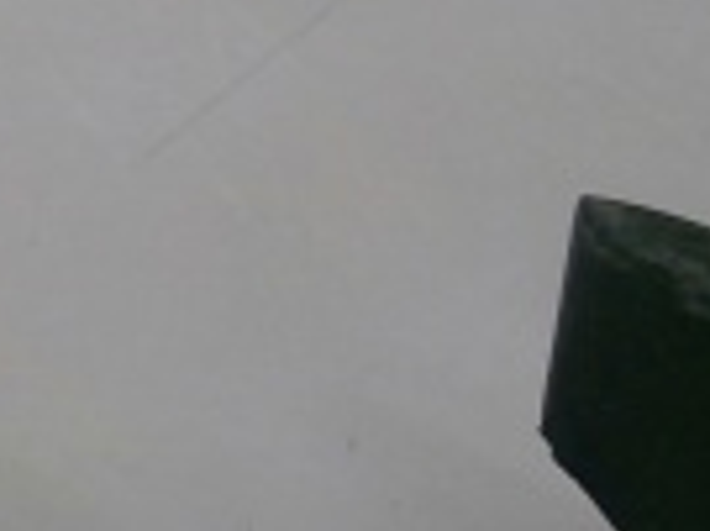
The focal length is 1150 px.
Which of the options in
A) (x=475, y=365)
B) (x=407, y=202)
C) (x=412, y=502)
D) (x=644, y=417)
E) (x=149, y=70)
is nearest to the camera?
(x=644, y=417)

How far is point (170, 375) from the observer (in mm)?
190

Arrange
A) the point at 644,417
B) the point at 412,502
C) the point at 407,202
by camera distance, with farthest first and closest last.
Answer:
the point at 407,202 → the point at 412,502 → the point at 644,417

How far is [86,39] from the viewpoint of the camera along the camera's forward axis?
27.4cm

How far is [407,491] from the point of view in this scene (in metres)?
0.17

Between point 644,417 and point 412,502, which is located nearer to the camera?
point 644,417

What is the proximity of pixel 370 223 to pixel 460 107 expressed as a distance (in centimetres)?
4.2

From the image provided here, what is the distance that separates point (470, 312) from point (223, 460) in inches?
2.01

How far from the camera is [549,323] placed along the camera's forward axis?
0.20 metres

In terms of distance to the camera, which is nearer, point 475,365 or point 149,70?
point 475,365

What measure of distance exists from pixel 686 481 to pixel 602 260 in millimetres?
19

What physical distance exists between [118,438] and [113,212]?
0.06 metres

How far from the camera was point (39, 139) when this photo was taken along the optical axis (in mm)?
242

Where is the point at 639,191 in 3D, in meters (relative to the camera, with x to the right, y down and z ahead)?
(0.050, -0.014, 0.225)

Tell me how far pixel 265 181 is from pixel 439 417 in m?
0.07

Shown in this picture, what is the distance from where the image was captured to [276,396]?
18.7cm

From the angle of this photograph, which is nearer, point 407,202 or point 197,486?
point 197,486

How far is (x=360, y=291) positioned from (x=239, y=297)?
2.1 cm

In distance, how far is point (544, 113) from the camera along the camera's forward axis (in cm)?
24.5

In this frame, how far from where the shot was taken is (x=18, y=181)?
0.758ft

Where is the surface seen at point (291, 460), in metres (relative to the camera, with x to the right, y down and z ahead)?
(-0.010, 0.030, 0.177)

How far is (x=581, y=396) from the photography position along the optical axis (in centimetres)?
10.4

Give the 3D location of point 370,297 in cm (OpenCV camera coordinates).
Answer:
(0.2, 0.5, 20.4)
